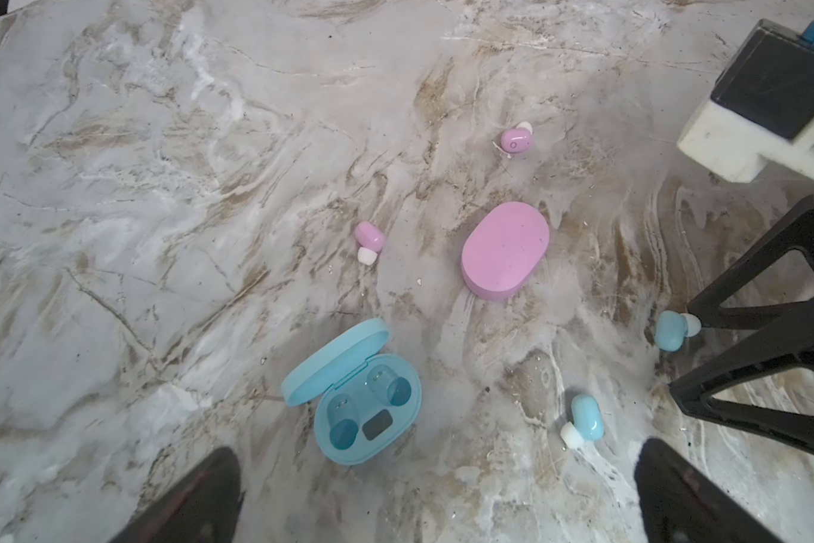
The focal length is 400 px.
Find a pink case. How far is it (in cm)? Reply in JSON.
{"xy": [505, 245], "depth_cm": 23.4}
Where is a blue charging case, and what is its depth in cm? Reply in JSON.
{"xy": [366, 382], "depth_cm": 21.7}
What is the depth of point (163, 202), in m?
0.29
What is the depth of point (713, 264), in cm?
25.1
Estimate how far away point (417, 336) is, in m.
0.24
